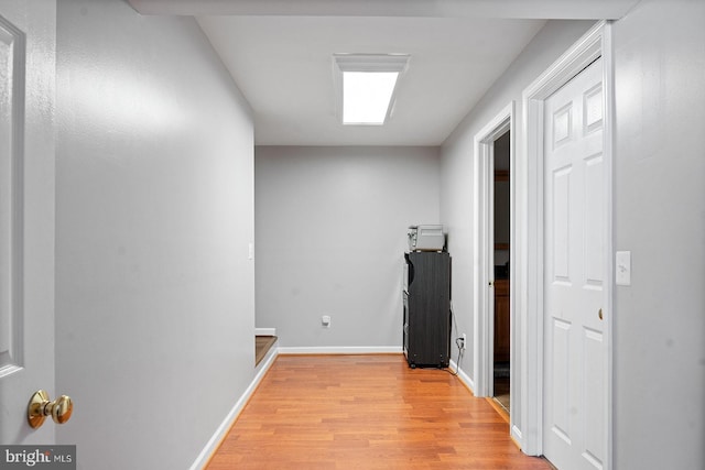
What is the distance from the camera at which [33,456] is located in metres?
0.95

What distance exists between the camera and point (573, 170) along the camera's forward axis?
8.08 feet

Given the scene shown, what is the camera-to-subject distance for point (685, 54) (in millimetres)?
1531

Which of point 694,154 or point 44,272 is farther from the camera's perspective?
point 694,154

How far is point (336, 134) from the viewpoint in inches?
204

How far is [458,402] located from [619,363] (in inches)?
82.5

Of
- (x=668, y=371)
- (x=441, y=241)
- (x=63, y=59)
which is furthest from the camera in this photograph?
(x=441, y=241)

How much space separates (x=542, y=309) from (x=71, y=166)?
2465mm

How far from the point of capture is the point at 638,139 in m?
1.77

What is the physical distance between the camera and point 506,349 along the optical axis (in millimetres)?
4902

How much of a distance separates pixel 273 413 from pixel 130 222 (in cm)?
228

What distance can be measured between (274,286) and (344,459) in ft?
10.4

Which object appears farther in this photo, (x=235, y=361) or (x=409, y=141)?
(x=409, y=141)

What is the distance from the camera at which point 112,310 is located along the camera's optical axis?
161 centimetres

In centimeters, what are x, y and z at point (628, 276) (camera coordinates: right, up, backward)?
(105, -16, -184)

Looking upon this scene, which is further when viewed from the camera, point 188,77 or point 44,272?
point 188,77

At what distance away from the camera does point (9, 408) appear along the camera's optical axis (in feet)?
2.88

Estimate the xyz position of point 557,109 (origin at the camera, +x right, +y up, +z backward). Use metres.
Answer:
(1.12, 0.69, -2.64)

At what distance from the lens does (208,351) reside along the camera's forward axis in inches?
109

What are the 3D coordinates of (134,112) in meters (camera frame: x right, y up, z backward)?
(-0.81, 0.45, -1.79)

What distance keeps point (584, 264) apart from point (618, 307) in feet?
1.52

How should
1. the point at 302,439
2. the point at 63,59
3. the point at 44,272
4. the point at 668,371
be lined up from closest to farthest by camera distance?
1. the point at 44,272
2. the point at 63,59
3. the point at 668,371
4. the point at 302,439

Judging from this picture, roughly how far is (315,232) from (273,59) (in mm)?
2871
